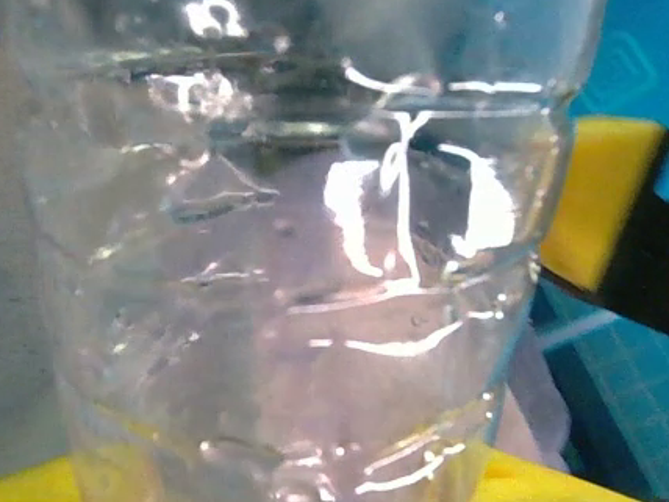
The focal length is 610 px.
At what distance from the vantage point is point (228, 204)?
6.5 centimetres

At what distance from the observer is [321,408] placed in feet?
0.200

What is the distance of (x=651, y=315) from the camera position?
8.41 inches

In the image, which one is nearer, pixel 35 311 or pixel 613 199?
pixel 613 199

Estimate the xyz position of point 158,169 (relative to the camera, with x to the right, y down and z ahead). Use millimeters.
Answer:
(-19, -9, 65)

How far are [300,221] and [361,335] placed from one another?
0.014m

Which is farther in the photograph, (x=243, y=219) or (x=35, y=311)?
(x=35, y=311)

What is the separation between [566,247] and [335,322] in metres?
0.155

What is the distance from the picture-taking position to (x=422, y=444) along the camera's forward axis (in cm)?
6.4

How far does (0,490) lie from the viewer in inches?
2.72

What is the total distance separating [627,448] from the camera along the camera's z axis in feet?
2.315

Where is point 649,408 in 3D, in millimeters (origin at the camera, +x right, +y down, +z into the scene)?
(344, 173, 696)

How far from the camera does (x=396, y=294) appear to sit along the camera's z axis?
6.7cm

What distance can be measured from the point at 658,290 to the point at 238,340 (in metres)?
0.193

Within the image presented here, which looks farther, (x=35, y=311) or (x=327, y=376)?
(x=35, y=311)

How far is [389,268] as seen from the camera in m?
0.067

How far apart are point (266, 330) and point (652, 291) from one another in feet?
0.624
